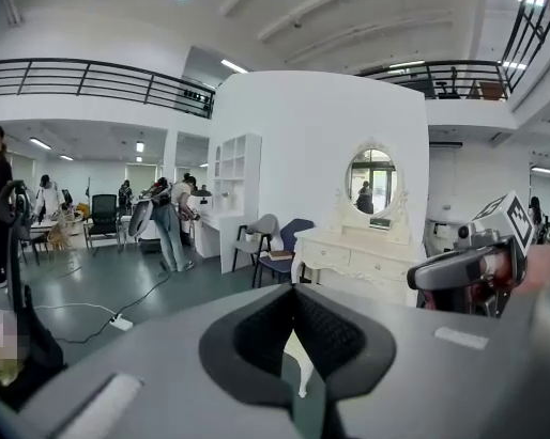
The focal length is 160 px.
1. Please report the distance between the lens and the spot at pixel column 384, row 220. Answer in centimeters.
107
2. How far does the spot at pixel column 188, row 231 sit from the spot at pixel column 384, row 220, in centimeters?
293
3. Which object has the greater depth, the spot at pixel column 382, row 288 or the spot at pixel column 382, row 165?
spot at pixel column 382, row 165
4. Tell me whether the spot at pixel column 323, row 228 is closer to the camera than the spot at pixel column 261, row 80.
Yes.
